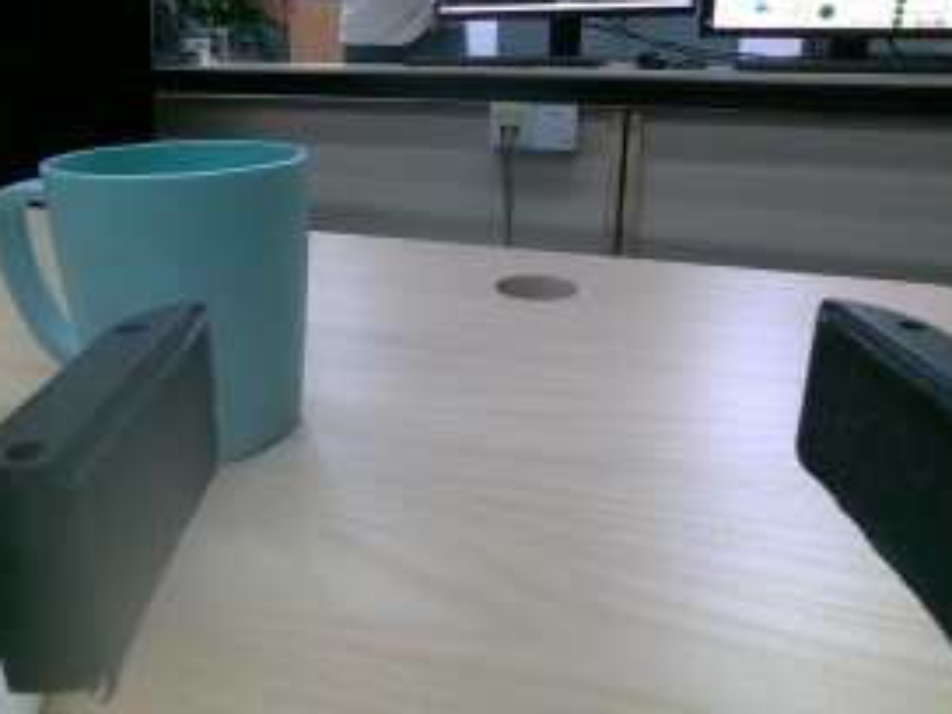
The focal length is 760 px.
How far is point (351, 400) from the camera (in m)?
0.307
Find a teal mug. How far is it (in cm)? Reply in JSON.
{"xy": [180, 215], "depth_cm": 22.3}
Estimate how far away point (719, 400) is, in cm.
30.6
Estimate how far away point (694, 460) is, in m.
0.263
